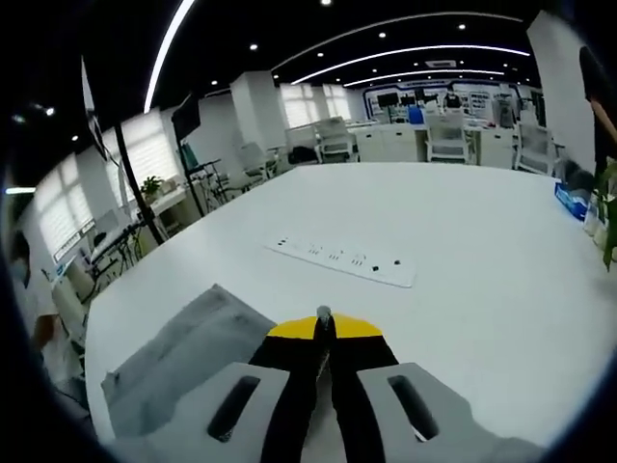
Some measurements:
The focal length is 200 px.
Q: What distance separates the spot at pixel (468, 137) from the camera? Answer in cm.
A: 167.7 cm.
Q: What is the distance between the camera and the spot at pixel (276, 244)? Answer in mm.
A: 406 mm.
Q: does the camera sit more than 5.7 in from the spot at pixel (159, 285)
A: Yes.
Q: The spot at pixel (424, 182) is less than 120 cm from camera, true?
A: Yes.
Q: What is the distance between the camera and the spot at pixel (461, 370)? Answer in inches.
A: 4.6 in.
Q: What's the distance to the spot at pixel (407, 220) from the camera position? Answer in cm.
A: 37.2 cm.
